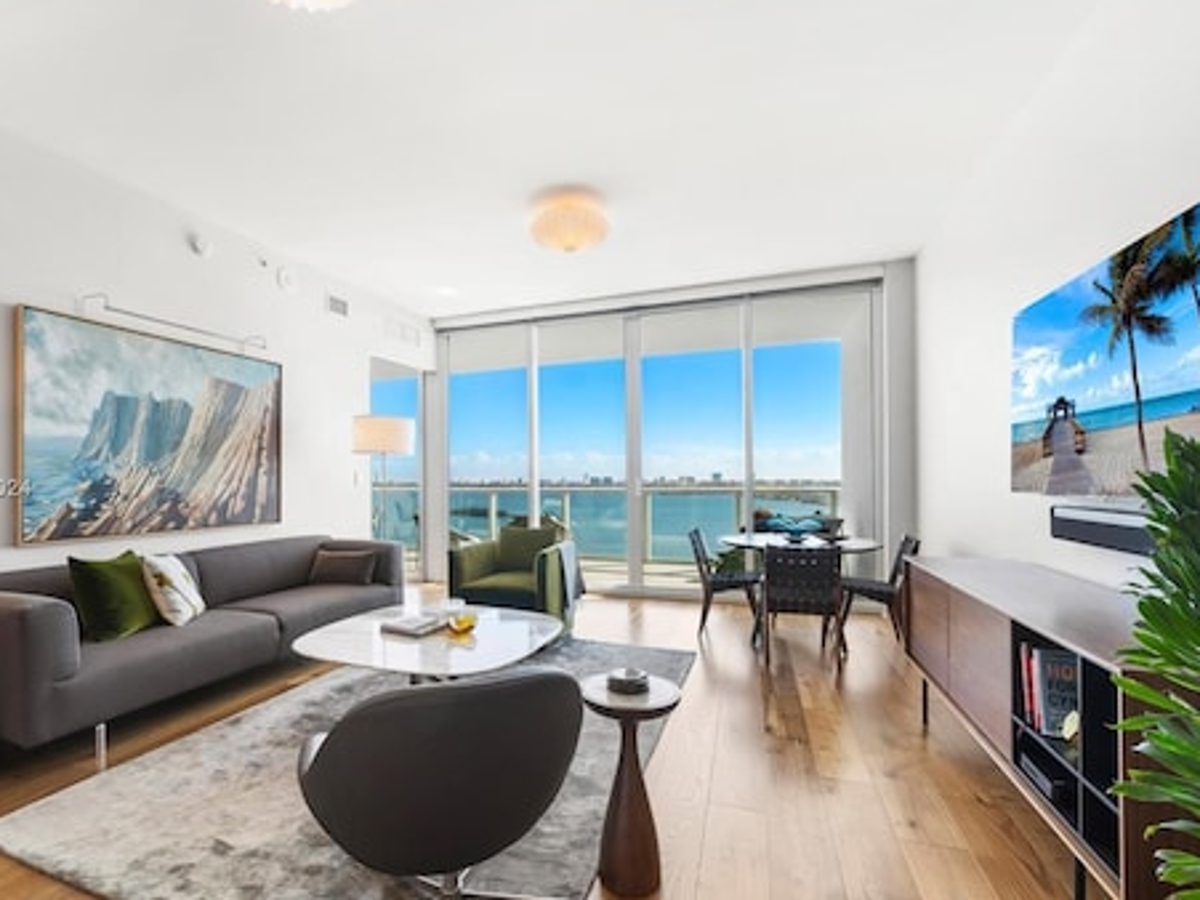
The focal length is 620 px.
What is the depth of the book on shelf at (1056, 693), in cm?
179.1
